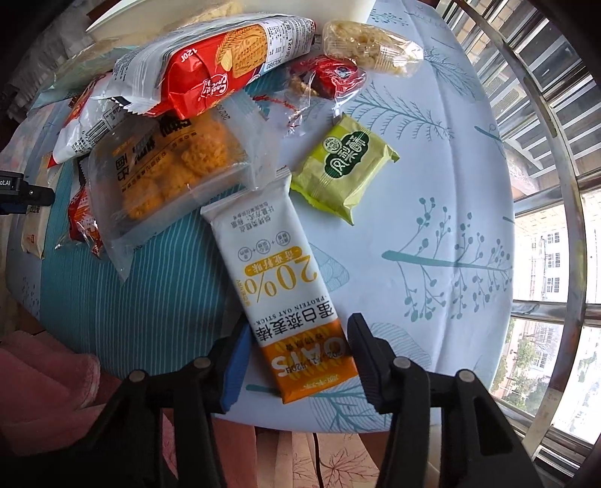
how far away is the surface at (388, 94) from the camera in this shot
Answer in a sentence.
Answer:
From where the picture was taken, the surface at (388, 94) is about 144 mm away.
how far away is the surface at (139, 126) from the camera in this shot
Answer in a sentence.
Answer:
From where the picture was taken, the surface at (139, 126) is about 94 mm away.
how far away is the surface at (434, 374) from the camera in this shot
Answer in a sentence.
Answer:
From where the picture was taken, the surface at (434, 374) is about 69 mm away.
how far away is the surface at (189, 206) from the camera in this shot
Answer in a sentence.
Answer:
From where the picture was taken, the surface at (189, 206) is about 112 mm away.
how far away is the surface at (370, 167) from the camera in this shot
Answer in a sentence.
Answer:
From where the picture was taken, the surface at (370, 167) is about 121 mm away.
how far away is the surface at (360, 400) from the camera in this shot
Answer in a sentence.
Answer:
From where the picture was taken, the surface at (360, 400) is about 128 mm away.
